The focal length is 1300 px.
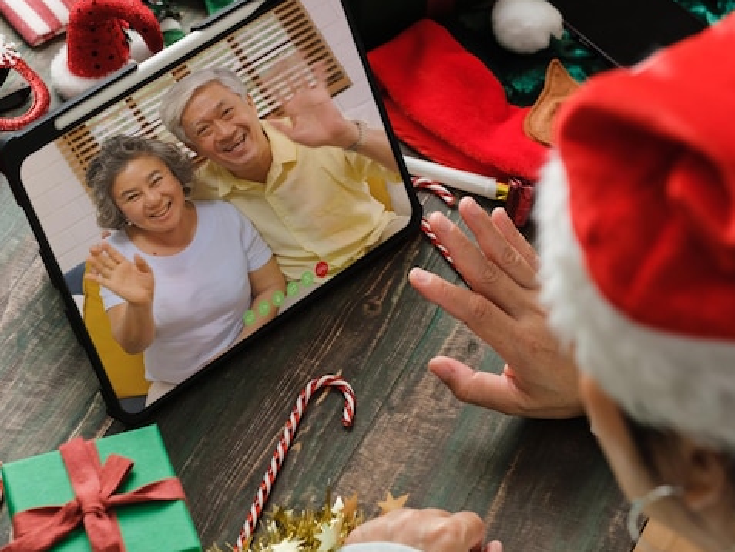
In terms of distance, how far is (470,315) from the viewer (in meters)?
1.19

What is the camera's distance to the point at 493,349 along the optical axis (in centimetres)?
120

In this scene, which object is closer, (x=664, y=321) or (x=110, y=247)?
(x=664, y=321)

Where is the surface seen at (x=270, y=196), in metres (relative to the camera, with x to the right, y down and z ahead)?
(-0.09, -0.08, 1.24)

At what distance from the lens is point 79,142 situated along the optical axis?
1.14m

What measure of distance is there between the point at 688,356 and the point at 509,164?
776mm

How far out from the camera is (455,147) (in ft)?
4.61

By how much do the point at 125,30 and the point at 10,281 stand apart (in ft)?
1.09

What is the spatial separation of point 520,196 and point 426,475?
12.6 inches

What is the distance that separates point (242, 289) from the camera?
48.3 inches

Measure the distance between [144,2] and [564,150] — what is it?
35.5 inches

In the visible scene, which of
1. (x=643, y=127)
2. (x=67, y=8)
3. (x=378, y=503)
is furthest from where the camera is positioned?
(x=67, y=8)

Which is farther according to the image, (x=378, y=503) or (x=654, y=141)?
(x=378, y=503)

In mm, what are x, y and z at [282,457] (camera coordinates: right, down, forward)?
(-76, 162, 1166)

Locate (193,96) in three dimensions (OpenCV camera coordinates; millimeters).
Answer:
(-160, -165, 1192)

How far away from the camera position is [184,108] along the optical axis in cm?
118

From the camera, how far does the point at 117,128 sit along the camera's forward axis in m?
1.16

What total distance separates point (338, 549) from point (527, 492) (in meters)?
0.19

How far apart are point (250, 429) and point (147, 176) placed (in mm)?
248

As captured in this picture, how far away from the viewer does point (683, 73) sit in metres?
0.62

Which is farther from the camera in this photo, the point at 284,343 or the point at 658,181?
the point at 284,343

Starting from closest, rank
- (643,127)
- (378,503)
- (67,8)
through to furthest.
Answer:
(643,127)
(378,503)
(67,8)

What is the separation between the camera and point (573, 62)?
152 cm
